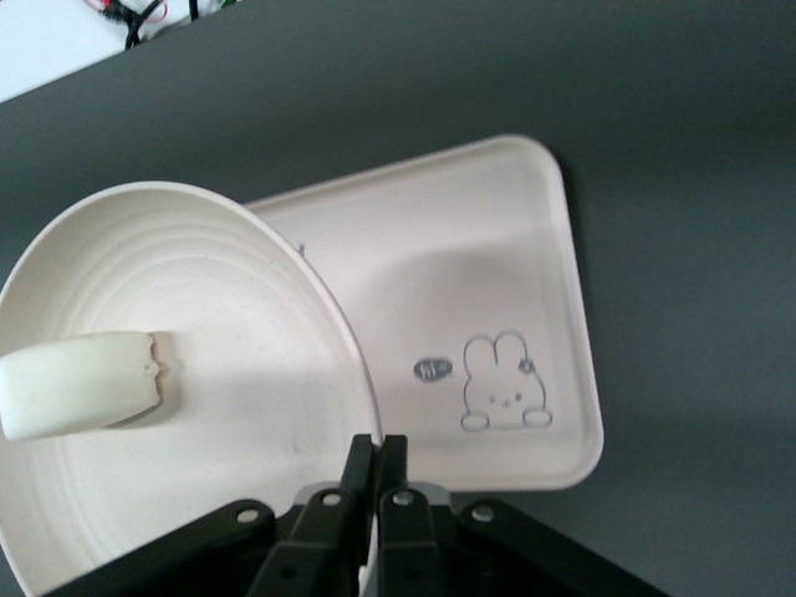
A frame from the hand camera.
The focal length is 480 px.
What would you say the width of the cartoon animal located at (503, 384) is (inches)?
~1.9in
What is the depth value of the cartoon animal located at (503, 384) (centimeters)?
~31.2cm
